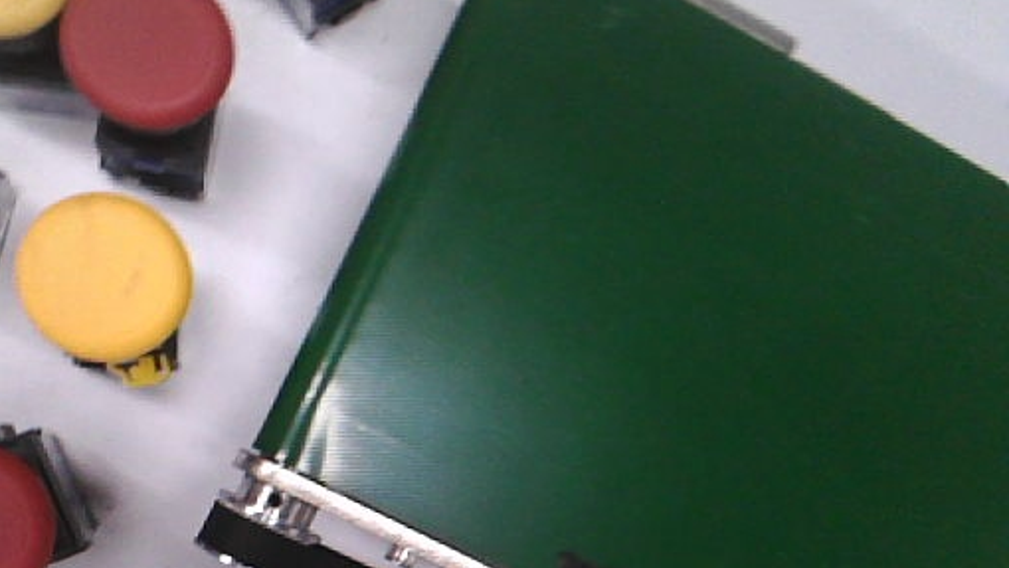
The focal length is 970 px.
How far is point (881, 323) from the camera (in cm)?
24.9
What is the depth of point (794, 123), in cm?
24.6
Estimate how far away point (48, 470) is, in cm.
25.4
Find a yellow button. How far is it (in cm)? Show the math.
Pixel: (101, 260)
Endpoints: (42, 214), (165, 337)
Apparent span = √((165 - 42)² + (337 - 214)²) = 174 px
Physical span ≈ 3.8 cm
Distance = focal length · physical span / apparent span = 970 · 3.8 / 174 = 21.2 cm
